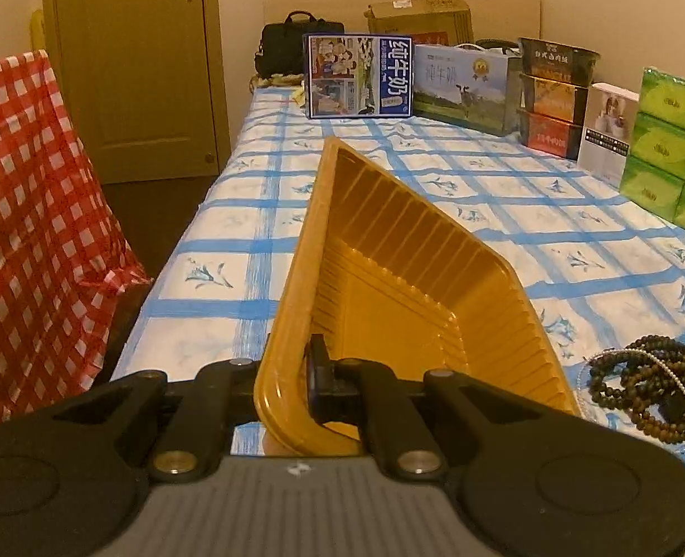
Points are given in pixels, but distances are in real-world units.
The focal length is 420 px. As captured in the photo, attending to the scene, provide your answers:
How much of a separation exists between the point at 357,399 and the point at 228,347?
25.6 centimetres

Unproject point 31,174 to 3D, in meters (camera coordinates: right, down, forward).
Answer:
(-0.527, -0.168, 0.545)

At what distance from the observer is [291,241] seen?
1.588 ft

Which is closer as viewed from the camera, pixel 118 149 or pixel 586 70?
pixel 586 70

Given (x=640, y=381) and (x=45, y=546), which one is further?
(x=640, y=381)

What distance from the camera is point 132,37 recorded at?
1.55 m

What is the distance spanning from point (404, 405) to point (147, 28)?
2095 mm

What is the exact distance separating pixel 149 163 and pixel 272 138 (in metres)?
1.39

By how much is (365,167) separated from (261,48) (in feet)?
5.21

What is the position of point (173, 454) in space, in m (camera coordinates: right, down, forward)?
(-0.027, 0.030, 0.061)

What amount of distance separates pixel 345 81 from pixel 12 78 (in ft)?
2.57

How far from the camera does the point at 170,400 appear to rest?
0.279 ft

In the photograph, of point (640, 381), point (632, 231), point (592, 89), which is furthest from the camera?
point (592, 89)

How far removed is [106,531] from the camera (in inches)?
1.61

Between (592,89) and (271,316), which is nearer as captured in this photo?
(271,316)

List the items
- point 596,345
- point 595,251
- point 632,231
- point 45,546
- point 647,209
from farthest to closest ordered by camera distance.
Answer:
point 647,209 > point 632,231 > point 595,251 > point 596,345 > point 45,546

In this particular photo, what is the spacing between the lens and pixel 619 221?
56.3 cm

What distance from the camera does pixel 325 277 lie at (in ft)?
0.93

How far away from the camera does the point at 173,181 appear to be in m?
1.99

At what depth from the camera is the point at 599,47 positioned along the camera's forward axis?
4.327ft

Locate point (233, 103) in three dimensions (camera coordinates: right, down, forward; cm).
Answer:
(-51.2, -83.6, 181.7)

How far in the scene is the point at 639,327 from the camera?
0.35 m

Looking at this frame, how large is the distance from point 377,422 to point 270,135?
2.928ft
